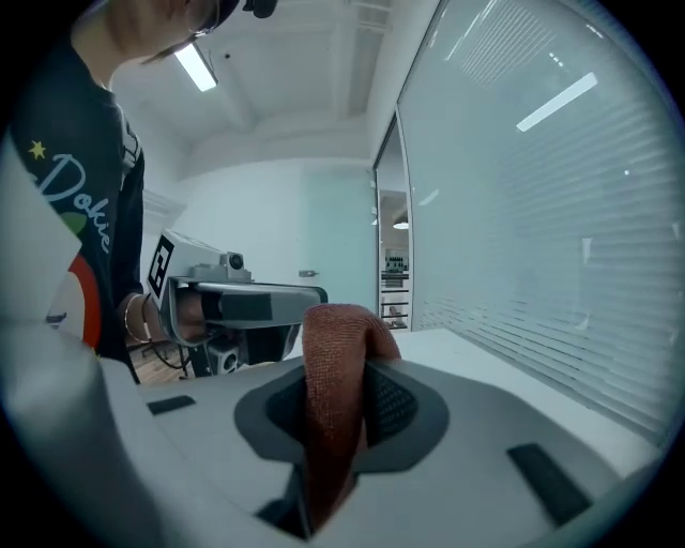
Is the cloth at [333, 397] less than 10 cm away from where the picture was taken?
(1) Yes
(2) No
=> 1
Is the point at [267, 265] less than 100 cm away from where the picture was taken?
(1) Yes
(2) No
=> 2
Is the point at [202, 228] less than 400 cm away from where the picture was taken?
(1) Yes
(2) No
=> 1
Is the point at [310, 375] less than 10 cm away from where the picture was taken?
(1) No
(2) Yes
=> 2
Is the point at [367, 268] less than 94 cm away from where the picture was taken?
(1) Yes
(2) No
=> 2
